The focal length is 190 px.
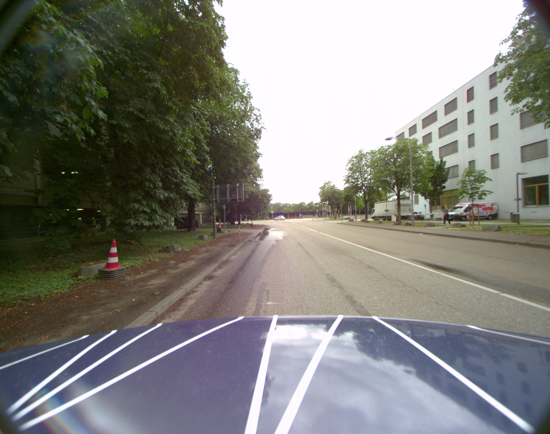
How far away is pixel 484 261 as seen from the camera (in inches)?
252

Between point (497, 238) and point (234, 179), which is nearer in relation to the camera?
point (497, 238)

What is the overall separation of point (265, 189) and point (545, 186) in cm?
3584

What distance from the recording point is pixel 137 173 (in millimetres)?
6570

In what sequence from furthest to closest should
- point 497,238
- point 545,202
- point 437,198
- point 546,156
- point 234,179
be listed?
point 437,198 → point 545,202 → point 546,156 → point 234,179 → point 497,238

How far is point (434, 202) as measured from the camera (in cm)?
3175

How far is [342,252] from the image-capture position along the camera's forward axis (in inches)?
351

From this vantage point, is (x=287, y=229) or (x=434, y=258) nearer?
(x=434, y=258)

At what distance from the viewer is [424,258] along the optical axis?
7236 millimetres

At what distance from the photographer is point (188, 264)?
690cm

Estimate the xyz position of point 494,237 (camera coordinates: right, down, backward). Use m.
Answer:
(11.59, 0.99, -10.27)

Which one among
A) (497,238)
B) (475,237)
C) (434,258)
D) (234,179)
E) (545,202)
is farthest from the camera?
(545,202)

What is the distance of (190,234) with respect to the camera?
617 inches

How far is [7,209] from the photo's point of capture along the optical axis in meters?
12.8

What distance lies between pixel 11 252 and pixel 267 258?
34.2ft

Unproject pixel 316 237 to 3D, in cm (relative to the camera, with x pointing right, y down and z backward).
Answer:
(318, 146, -1519)

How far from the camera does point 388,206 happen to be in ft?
108

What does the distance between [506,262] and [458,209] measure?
28.4 meters

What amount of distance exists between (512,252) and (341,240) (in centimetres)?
723

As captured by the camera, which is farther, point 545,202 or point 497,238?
point 545,202

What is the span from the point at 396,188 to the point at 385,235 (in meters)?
12.9

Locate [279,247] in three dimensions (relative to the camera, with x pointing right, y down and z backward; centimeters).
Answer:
(19, 159, -1082)

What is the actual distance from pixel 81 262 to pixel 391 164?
82.0 ft
